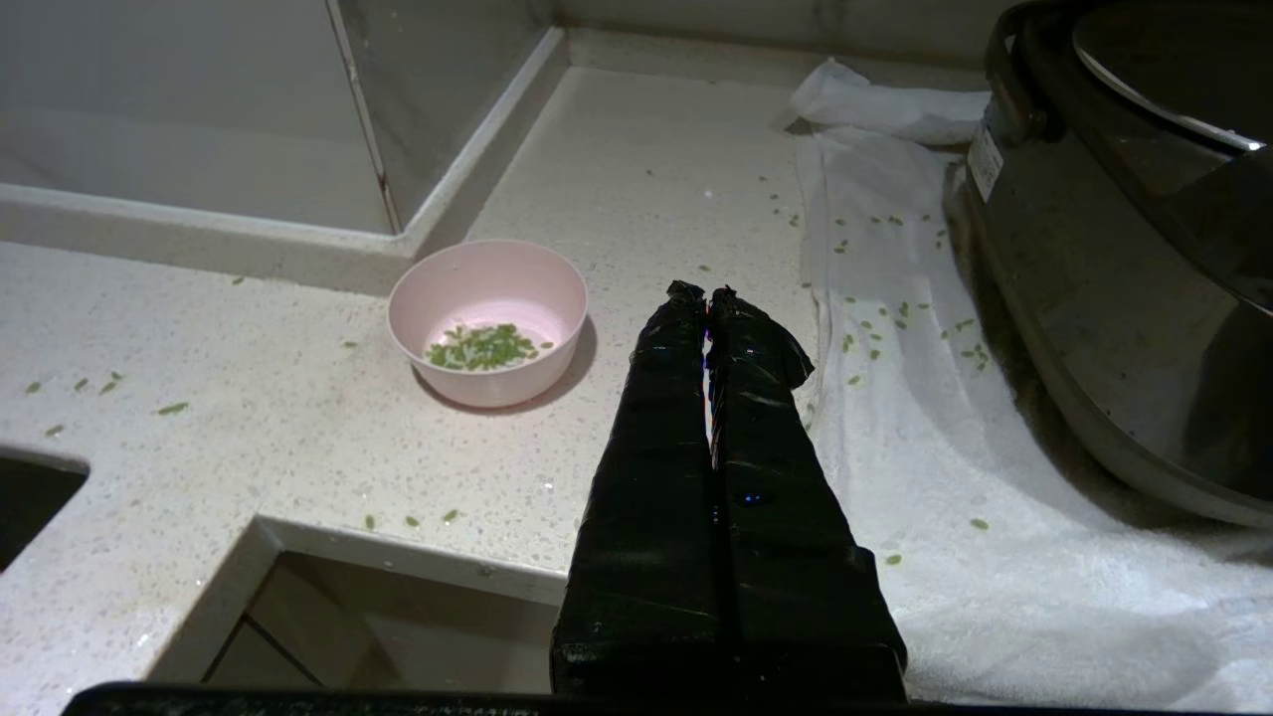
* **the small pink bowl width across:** 12 centimetres
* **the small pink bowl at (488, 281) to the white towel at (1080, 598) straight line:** 38 centimetres
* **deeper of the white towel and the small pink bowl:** the small pink bowl
